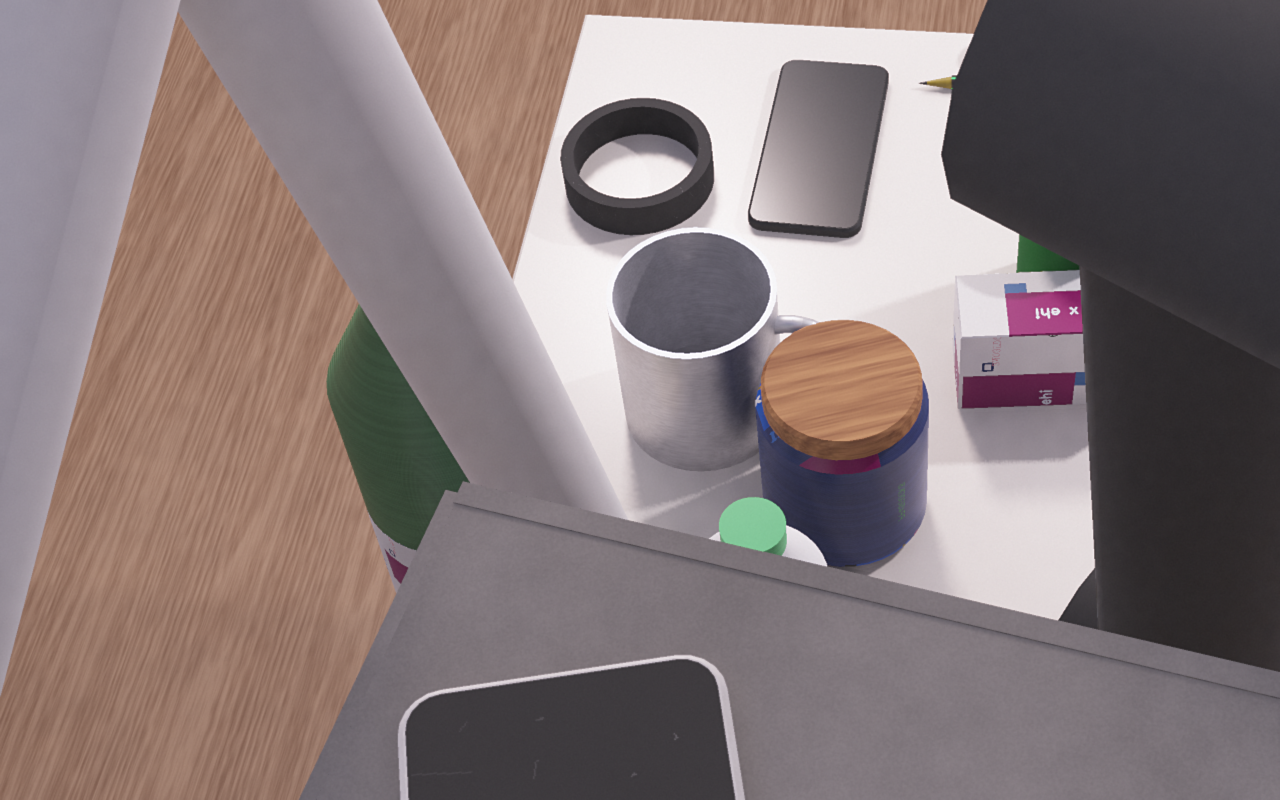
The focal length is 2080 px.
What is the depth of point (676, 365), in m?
1.063
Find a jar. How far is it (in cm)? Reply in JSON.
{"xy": [845, 439], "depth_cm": 100.4}
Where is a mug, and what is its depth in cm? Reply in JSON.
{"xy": [691, 315], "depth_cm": 116.4}
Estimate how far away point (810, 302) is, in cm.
120.0
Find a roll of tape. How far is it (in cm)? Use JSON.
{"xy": [631, 123], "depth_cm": 128.8}
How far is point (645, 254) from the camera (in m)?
1.111
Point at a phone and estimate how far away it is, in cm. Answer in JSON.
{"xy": [819, 149], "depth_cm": 126.2}
